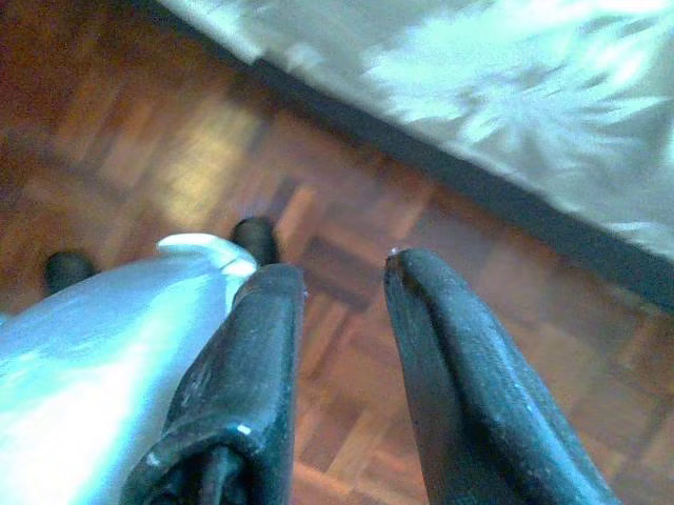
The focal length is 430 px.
**Ranking point (496, 59) and point (350, 80) by distance from the camera, which comes out farther?**
Point (350, 80)

**Does point (323, 411) lie farther from the camera than point (249, 300)?**
Yep

**Depth of point (335, 315) from the viewer, in cm?**
66.1 cm

**please estimate depth for point (114, 192)
Answer in cm.**
61.3 cm

